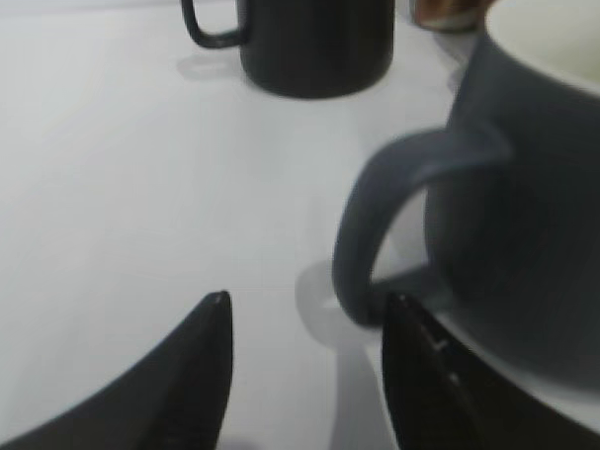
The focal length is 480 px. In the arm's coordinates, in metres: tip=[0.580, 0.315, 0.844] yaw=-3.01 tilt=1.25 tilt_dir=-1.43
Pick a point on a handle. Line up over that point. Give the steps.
Handle: at (416, 160)
Spot straight below the gripper: (306, 383)
Gap right in the picture ≈ 0.025 m
Gap up in the picture ≈ 0.015 m
Picture right, in the arm's axes = (cos(yaw), sin(yaw)) = (cos(-3.01), sin(-3.01)) = (-0.991, -0.131)
Picture up, in the arm's axes = (-sin(yaw), cos(yaw)) = (0.131, -0.991)
Move = gap right × picture right + gap up × picture up = 0.025 × (-0.991, -0.131) + 0.015 × (0.131, -0.991) = (-0.023, -0.018) m
New position = tip + move = (0.580, 0.315) + (-0.023, -0.018) = (0.557, 0.297) m
Length of the move = √((-0.023)² + (-0.018)²) = 0.029 m
Lined up already (within 0.02 m)? 0.029 ≥ 0.02, so no
